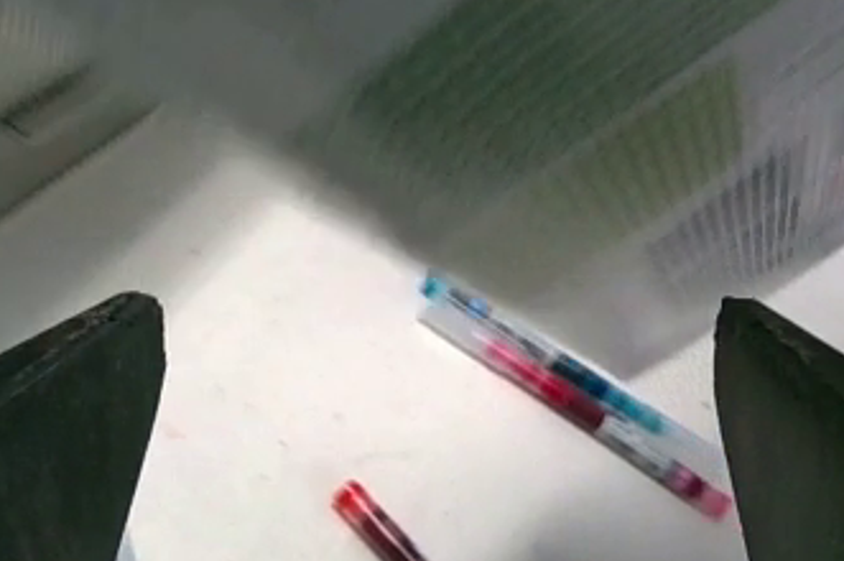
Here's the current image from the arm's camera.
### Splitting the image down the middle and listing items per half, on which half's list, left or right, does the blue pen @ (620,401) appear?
right

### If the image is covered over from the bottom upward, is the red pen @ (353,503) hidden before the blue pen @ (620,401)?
yes

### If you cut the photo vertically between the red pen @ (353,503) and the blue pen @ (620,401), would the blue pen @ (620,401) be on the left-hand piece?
no

